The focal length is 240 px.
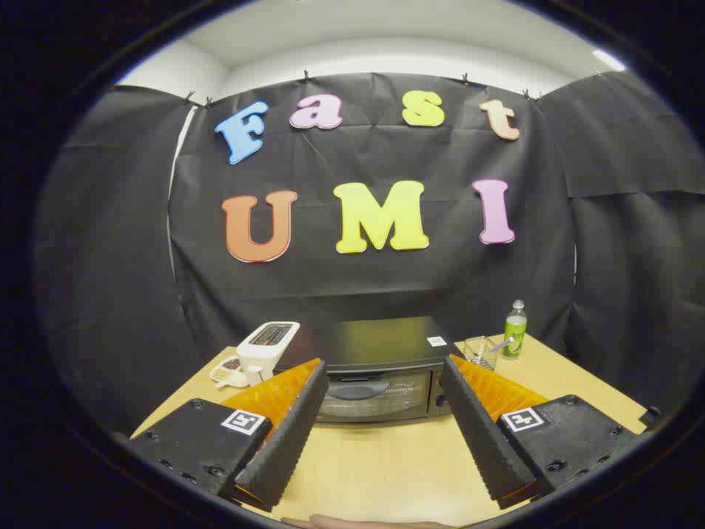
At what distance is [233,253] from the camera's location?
0.86 meters

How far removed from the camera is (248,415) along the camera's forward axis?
0.07m

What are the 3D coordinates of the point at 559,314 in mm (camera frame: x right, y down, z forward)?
(956, 269, 759)

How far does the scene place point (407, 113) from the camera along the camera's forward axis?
0.79 m

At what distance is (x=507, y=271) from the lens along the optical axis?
815 millimetres

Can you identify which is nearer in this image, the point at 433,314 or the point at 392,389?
the point at 392,389

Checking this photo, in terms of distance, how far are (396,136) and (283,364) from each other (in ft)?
3.15

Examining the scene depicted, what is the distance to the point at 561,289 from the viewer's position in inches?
29.82

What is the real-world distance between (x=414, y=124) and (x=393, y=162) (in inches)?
9.38

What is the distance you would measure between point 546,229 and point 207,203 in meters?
1.48

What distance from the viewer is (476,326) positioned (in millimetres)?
839

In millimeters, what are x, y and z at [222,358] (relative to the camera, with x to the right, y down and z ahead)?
(-460, 362, 659)

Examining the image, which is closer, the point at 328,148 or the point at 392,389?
the point at 392,389

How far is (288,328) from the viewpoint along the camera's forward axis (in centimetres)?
64.3

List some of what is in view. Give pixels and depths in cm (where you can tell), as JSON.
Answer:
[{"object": "toaster oven", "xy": [378, 367], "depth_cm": 34.7}, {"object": "light wooden table", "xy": [385, 463]}, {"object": "white pop-up toaster", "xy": [266, 347], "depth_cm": 49.7}, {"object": "green bottle", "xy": [515, 330], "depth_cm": 50.2}, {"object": "clear glass", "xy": [481, 351]}]

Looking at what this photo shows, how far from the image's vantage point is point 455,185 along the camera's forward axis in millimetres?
825

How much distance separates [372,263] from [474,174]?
0.59 meters
